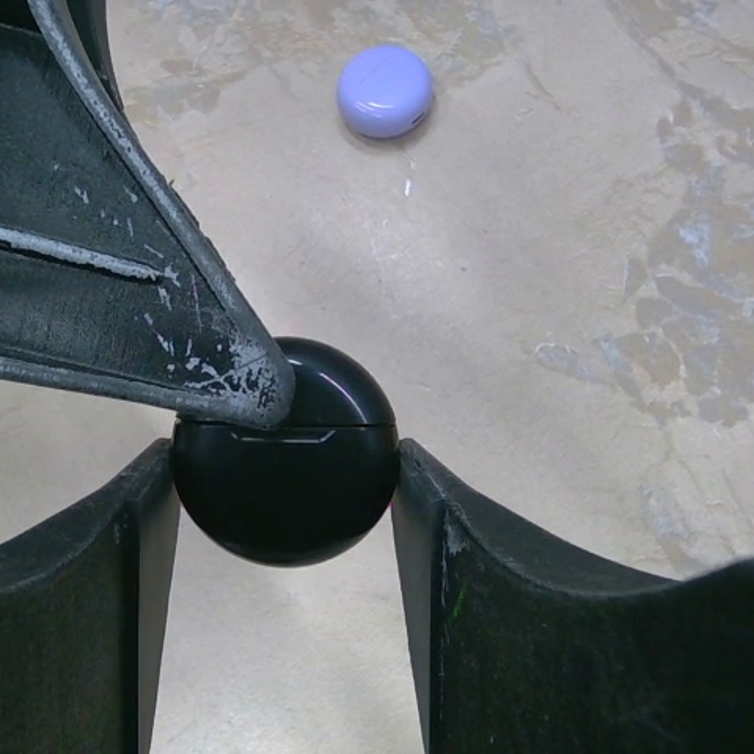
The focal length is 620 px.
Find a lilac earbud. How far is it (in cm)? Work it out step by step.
Position in the image: (384, 90)
Edges: (338, 91), (432, 91)
Span in the image = 432 - 338 = 94 px
True span ≈ 4.8 cm
Distance = focal length × true span / span in the image = 620 × 4.8 / 94 = 31.7 cm
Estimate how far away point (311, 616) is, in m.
0.272
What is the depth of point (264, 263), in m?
0.318
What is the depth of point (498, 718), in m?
0.074
